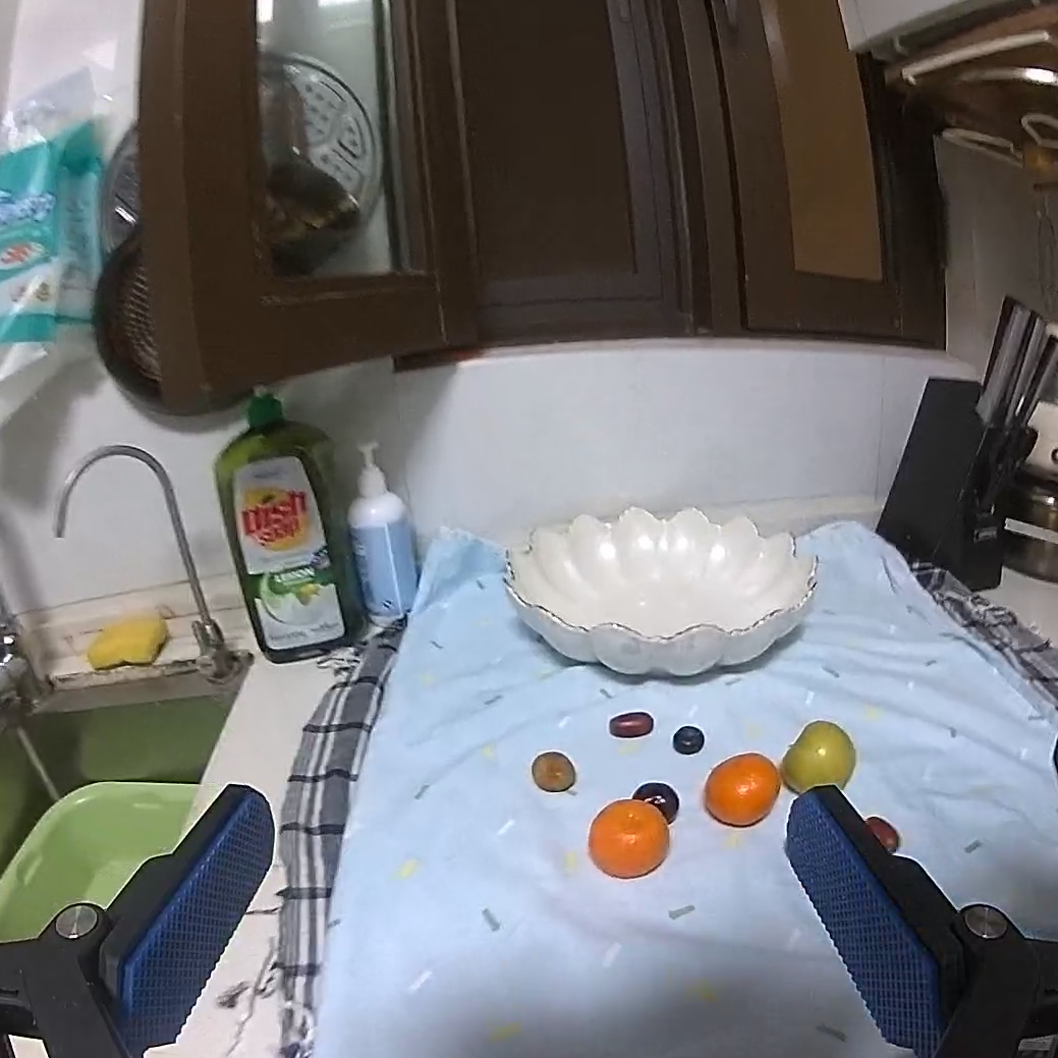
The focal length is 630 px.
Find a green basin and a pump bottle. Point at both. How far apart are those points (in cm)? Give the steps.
Green basin: pixel (80, 867), depth ≈ 55.2 cm
Pump bottle: pixel (381, 541), depth ≈ 58.9 cm
Offset in the image plane ≈ 53.4 cm
Depth offset = 58.9 − 55.2 = 3.7 cm
Total distance = √(offset in the image plane² + depth offset²) = √(53.4² + 3.7²) = 53.5 cm
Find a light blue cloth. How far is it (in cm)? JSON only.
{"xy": [590, 938], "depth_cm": 28.6}
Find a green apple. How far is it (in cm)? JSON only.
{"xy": [819, 755], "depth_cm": 34.5}
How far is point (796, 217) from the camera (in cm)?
62.6
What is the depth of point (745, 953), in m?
0.264
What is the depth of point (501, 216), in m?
0.665
